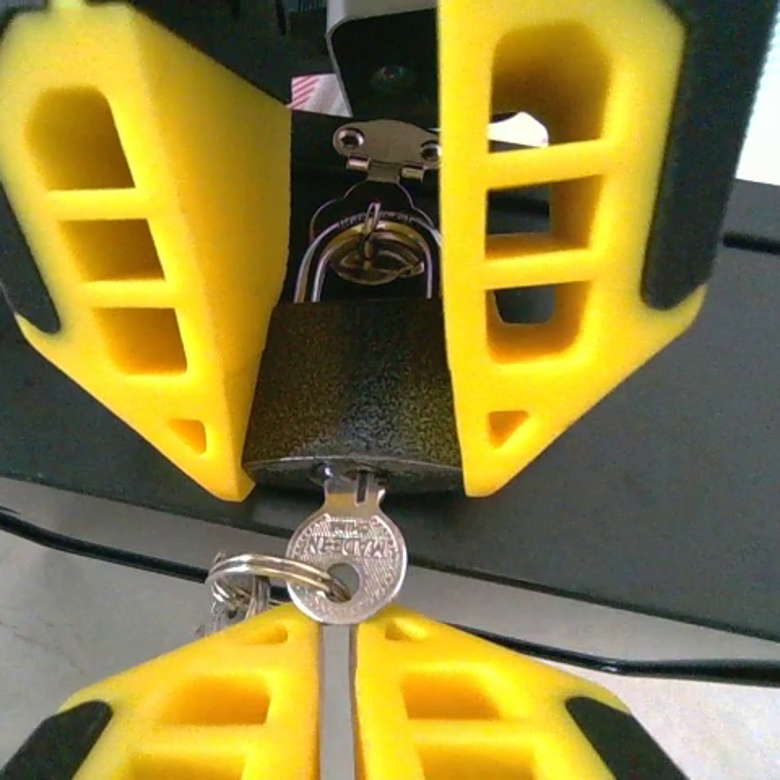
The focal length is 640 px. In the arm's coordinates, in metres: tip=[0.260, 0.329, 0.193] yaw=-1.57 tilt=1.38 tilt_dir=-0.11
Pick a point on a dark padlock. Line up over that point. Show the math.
Dark padlock: pixel (350, 398)
Spot straight below the gripper: (335, 632)
Offset right in the image: about -0.012 m (measured parallel to the ground, though from here the point appears right of the landing spot)
Offset up in the image: about 0.018 m
Image right, in the arm's axes = (cos(yaw), sin(yaw)) = (cos(-1.57), sin(-1.57)) = (0.001, -1.000)
Image up, in the arm's axes = (-sin(yaw), cos(yaw)) = (1.000, 0.001)
Move = offset right * image right + offset up * image up = -0.012 * (0.001, -1.000) + 0.018 * (1.000, 0.001) = (0.018, 0.012) m
New position = tip + move = (0.260, 0.329) + (0.018, 0.012) = (0.278, 0.341) m
Distance to move = sqrt(0.018^2 + 0.012^2) = 0.022 m
Lined up already (within 0.02 m)? 0.022 >= 0.02, so no
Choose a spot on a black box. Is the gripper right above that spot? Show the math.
Black box: pixel (723, 457)
Spot straight below the gripper: (335, 632)
Offset right in the image: about 0.052 m
Offset up in the image: about 0.025 m
Image right, in the arm's axes = (cos(yaw), sin(yaw)) = (cos(-1.57), sin(-1.57)) = (0.001, -1.000)
Image up, in the arm's axes = (-sin(yaw), cos(yaw)) = (1.000, 0.001)
Move = offset right * image right + offset up * image up = 0.052 * (0.001, -1.000) + 0.025 * (1.000, 0.001) = (0.025, -0.052) m
New position = tip + move = (0.260, 0.329) + (0.025, -0.052) = (0.285, 0.277) m
Distance to move = sqrt(0.025^2 + (-0.052)^2) = 0.058 m
Lined up (within 0.02 m)? 0.058 >= 0.02, so no
